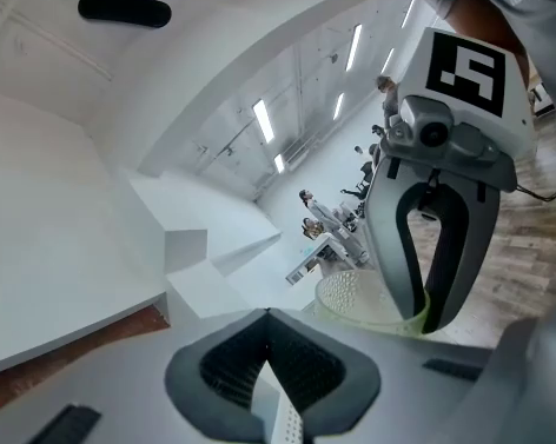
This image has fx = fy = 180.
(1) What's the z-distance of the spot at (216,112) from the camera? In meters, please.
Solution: 2.210m.
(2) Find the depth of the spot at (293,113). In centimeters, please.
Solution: 384.6cm.
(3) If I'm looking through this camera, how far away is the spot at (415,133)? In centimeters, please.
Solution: 9.1cm.
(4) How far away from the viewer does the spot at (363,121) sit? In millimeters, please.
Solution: 4974mm.
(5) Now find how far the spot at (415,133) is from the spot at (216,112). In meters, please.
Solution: 2.767m.
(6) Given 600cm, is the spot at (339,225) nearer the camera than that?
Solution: Yep.
